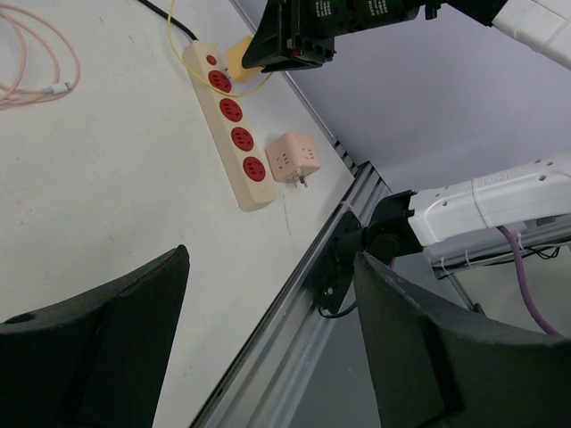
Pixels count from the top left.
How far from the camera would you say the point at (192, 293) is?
Maybe 0.374 metres.
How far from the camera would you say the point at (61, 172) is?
Maybe 0.326 metres.
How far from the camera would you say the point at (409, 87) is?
Maybe 0.654 metres.
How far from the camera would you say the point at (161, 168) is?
Maybe 0.404 metres.
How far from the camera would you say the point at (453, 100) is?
Maybe 0.632 metres.
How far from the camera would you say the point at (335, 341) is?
Maybe 0.495 metres.
